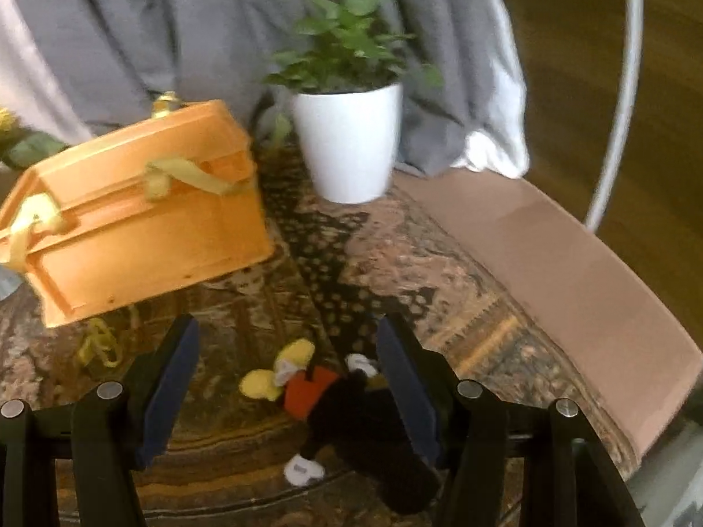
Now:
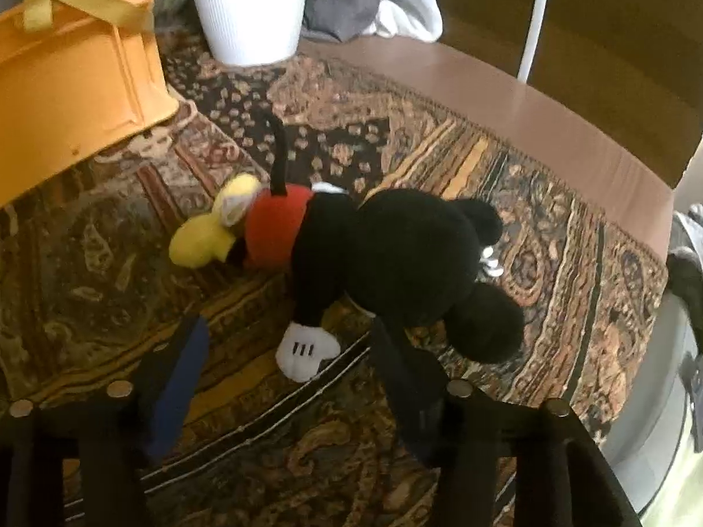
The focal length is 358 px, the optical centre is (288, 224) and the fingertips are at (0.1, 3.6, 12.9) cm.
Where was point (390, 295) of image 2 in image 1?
[359, 457]
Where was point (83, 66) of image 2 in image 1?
[195, 219]
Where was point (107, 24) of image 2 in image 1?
[213, 194]
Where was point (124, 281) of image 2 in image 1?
[209, 392]
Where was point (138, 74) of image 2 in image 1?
[239, 227]
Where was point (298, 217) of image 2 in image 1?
[317, 397]
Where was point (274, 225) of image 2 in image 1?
[302, 396]
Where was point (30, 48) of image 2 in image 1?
[152, 207]
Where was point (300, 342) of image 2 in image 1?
[299, 465]
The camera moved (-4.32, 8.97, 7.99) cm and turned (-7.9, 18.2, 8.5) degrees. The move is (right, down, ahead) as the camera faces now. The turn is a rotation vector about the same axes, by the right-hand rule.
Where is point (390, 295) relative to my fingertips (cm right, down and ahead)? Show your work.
Match in image 1: (359, 457)
Lens distortion: too large to triangulate
Estimated depth ≈ 13.5 cm
Right of the camera ≈ 4.0 cm
Down from the camera ≈ 2.8 cm
Offset = (right, down, depth) - fingertips = (4.0, 2.8, 13.5) - (0.1, 3.6, 12.9) = (3.9, -0.8, 0.6) cm
Between the fingers? maybe
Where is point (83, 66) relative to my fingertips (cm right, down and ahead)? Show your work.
Match in image 1: (195, 219)
Lens distortion: too large to triangulate
Estimated depth ≈ 21.5 cm
Right of the camera ≈ -15.3 cm
Down from the camera ≈ -11.8 cm
Offset = (right, down, depth) - fingertips = (-15.3, -11.8, 21.5) - (0.1, 3.6, 12.9) = (-15.4, -15.4, 8.6) cm
Between the fingers? no
